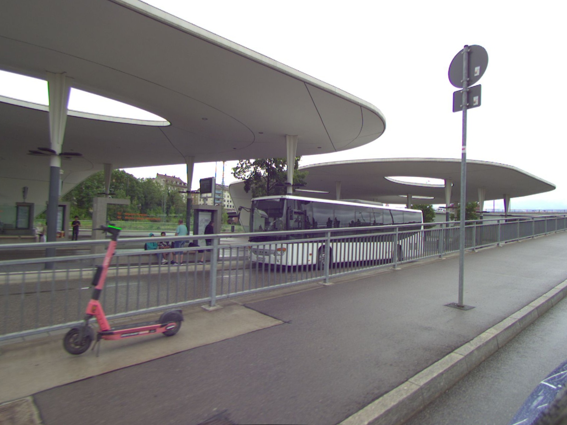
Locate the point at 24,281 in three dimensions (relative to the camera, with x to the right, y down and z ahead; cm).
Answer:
(-762, 197, 1009)

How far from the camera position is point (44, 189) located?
37687 mm

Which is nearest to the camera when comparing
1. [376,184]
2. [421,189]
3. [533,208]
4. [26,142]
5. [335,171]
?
[26,142]

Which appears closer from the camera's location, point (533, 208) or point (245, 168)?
point (245, 168)

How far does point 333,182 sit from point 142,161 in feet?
71.3

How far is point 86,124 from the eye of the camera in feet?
67.1

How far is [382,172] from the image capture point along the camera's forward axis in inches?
1318

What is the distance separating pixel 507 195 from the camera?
48.0m

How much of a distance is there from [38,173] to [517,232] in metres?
42.7

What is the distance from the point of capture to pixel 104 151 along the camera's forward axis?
26.1 meters

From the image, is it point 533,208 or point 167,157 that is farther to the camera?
point 533,208

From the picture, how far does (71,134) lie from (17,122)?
111 inches

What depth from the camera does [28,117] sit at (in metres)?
18.9

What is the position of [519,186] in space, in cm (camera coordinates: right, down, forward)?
(2723, -290, 4169)

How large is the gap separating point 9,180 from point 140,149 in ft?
68.3

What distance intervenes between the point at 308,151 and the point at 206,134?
7286mm

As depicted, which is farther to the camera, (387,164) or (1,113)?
(387,164)

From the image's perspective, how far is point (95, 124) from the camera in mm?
20524

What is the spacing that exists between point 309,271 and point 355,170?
68.7ft

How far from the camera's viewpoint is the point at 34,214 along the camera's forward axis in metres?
37.2

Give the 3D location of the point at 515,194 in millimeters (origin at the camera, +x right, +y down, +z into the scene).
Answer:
(32687, -2378, 50861)

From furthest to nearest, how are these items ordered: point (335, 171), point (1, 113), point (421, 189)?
point (421, 189) > point (335, 171) > point (1, 113)

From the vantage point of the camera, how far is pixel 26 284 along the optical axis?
9.82 metres
